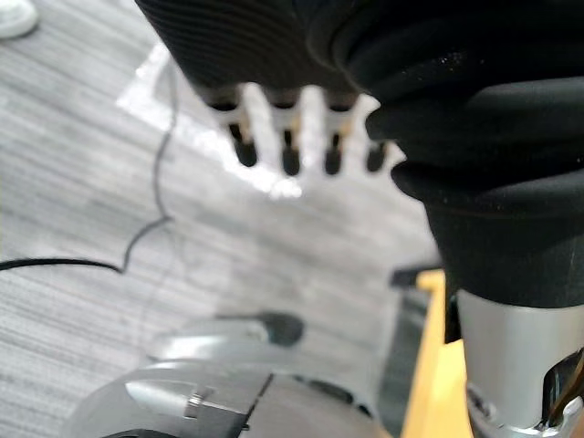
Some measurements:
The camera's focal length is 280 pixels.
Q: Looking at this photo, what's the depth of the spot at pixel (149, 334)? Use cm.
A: roughly 48.6 centimetres
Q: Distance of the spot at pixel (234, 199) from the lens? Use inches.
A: roughly 22.9 inches
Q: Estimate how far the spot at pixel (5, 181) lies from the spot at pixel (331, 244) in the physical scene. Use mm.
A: roughly 603 millimetres
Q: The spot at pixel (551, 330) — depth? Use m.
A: roughly 0.065 metres
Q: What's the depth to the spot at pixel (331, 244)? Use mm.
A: roughly 628 millimetres
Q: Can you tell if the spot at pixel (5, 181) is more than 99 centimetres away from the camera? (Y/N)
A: N
